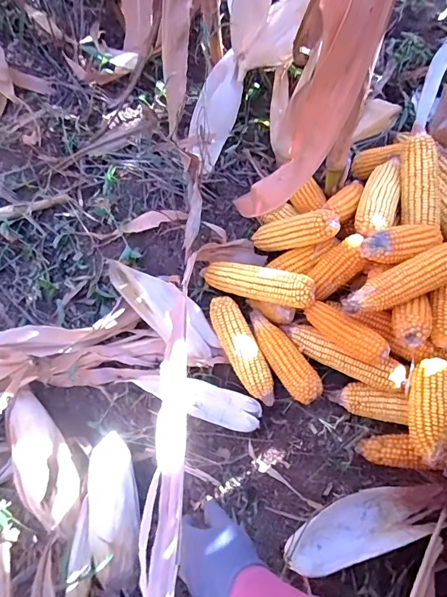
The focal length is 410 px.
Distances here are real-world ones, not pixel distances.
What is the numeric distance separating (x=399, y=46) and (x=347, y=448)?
28.65 inches

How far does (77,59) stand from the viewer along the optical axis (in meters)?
0.841

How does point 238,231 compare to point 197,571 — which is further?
point 238,231

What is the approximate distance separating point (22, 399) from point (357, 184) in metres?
0.651

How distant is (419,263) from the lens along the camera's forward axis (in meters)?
0.519

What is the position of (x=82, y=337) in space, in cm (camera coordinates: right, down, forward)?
(-22.0, 6.0, 64.1)

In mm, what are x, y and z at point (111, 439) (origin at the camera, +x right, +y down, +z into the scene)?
(-182, 229, 667)

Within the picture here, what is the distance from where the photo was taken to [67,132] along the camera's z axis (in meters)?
0.798

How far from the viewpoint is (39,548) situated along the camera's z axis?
63.2 centimetres

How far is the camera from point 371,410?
576mm

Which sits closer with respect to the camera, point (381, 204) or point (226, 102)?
point (381, 204)

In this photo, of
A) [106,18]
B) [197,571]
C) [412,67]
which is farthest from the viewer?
[106,18]

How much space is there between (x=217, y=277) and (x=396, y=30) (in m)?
0.609

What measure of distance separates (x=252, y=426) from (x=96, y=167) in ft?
1.773

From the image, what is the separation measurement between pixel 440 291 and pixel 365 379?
0.154 meters

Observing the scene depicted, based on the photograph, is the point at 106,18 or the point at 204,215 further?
the point at 106,18

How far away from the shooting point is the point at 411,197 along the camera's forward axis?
0.604 metres

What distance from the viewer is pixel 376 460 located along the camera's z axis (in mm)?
567

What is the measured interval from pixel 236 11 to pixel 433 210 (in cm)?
44.2

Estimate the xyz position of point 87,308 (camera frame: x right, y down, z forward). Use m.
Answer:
(-0.244, 0.017, 0.735)

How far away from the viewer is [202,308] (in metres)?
0.663

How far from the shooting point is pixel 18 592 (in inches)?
24.10

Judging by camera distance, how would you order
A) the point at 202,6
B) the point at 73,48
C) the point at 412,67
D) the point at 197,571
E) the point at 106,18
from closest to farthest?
1. the point at 197,571
2. the point at 202,6
3. the point at 412,67
4. the point at 73,48
5. the point at 106,18
